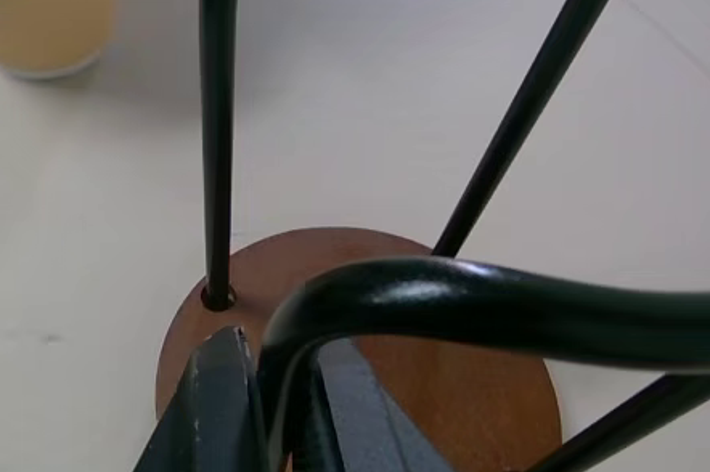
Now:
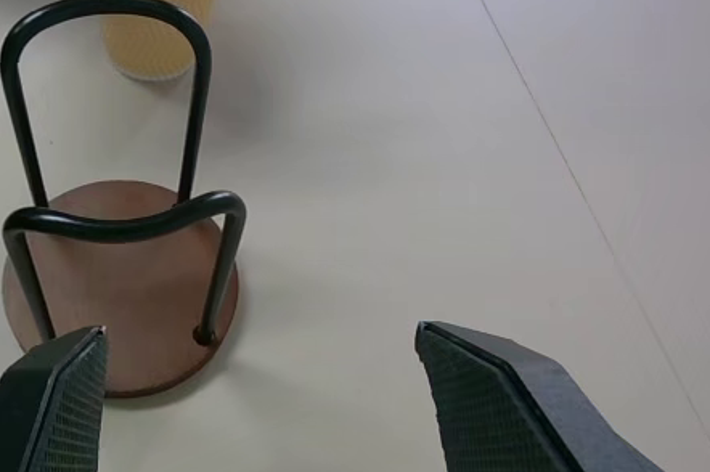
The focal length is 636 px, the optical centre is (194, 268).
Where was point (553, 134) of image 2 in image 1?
[626, 8]
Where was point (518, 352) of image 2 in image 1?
on the gripper
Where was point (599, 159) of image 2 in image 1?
[704, 24]
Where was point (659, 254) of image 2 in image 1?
out of view
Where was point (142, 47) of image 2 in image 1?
[28, 28]
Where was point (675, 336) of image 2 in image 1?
out of view
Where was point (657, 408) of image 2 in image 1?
out of view
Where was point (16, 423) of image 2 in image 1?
on the gripper
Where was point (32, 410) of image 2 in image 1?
on the gripper
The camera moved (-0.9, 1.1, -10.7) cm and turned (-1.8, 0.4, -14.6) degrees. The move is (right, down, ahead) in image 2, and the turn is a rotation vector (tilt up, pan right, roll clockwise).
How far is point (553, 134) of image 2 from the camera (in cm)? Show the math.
In image 1: (626, 8)
Lens distortion: too large to triangulate
Depth by eye ≈ 36.3 cm
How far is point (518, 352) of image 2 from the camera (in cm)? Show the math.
In image 1: it moves with the camera, so can't triangulate
Depth by eye ≈ 8.2 cm
